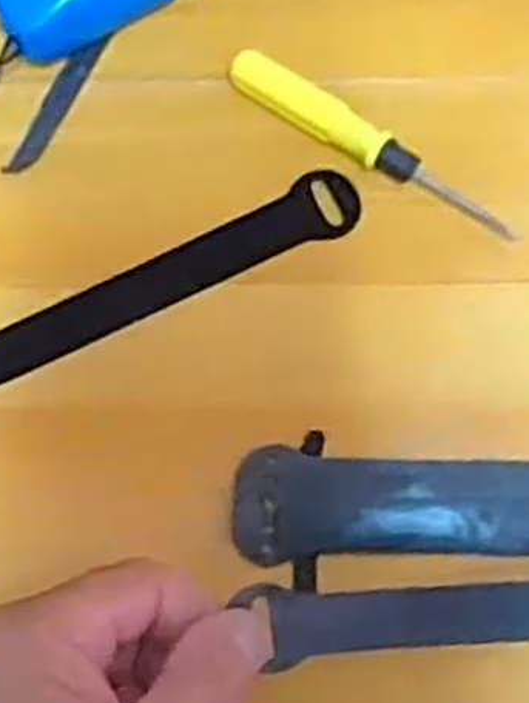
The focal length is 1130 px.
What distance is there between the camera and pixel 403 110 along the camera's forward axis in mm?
426

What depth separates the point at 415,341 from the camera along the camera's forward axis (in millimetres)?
416

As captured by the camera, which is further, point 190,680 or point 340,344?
point 340,344

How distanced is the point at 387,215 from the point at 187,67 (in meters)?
0.099

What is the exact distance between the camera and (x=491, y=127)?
42.9cm

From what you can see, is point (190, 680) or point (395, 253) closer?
point (190, 680)

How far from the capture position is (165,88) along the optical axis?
44.2 centimetres

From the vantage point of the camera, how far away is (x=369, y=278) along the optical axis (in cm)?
42.1

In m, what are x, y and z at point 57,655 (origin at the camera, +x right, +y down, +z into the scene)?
(-0.055, 0.081, 0.297)

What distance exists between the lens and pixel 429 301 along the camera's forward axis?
41.9 centimetres

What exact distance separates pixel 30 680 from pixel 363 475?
152 mm

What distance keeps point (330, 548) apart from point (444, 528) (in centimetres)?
4.1

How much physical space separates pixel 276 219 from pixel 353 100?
0.053 meters

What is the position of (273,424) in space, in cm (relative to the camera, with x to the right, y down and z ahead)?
(0.3, 2.6, 40.2)

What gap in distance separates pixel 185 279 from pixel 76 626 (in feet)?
0.519

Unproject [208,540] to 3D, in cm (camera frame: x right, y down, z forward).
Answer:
(-1.9, 6.5, 38.9)

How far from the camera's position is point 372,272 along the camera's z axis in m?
0.422

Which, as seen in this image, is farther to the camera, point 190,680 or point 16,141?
point 16,141

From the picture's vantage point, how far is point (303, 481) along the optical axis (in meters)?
0.396

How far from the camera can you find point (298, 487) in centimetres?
39.5

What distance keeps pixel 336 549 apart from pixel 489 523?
0.055 metres
